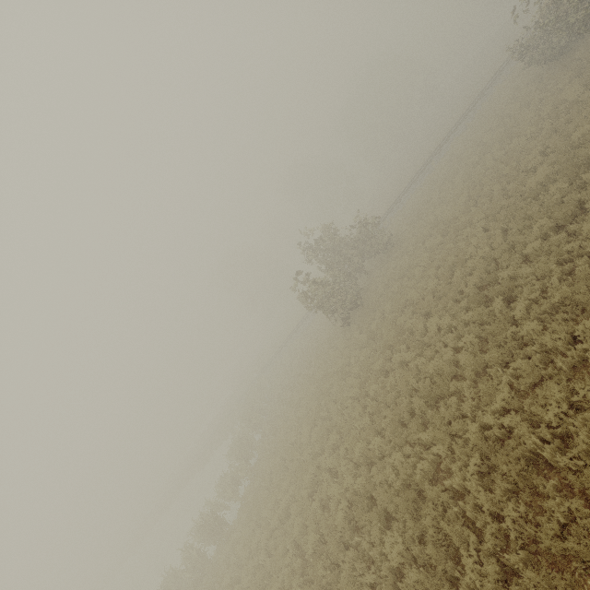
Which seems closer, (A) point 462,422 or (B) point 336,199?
(A) point 462,422

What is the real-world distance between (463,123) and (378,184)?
33757 millimetres

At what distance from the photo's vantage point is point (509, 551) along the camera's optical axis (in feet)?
19.8

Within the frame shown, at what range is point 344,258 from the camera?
82.9ft

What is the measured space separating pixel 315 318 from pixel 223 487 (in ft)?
59.4

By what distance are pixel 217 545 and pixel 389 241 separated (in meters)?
24.6

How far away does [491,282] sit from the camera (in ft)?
38.0

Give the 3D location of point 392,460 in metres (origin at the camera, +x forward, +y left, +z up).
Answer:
(9.70, -3.20, -5.44)

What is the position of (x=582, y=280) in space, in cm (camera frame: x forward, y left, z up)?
(794, -773, 38)

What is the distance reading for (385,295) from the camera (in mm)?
19234

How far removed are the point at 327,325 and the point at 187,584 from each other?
20.2 metres

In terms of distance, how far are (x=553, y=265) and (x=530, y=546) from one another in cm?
754

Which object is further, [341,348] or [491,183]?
[341,348]

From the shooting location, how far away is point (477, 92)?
3484cm

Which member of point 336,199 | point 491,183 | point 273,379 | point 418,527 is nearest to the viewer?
point 418,527

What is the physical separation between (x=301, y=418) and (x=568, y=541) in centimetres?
1464

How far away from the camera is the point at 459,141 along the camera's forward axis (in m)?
27.2

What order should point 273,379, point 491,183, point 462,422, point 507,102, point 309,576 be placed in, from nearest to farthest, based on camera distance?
point 462,422 < point 309,576 < point 491,183 < point 507,102 < point 273,379

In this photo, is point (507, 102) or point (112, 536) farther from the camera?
point (112, 536)

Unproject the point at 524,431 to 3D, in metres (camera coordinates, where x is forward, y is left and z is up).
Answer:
(6.91, -5.36, -3.20)

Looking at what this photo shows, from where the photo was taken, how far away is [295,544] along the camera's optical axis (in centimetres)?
1203
